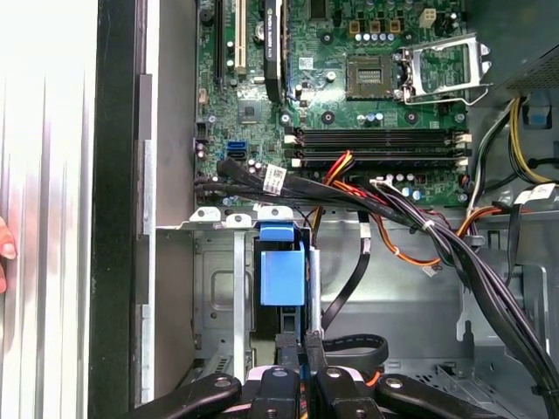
In this image, the depth of the surface at (30, 168) is roughly 33.5cm.
A string stretched from the surface at (317, 176) to the surface at (30, 168) would measure 27.9cm.
Measured from the camera, the disk @ (281, 273) is 16.7cm away.
Along the camera's viewing axis, the surface at (317, 176) is 30.2cm out.
The camera sees the surface at (479, 109) at a depth of 31.9cm.
From the lens, the surface at (304, 200) is about 24.5cm away.
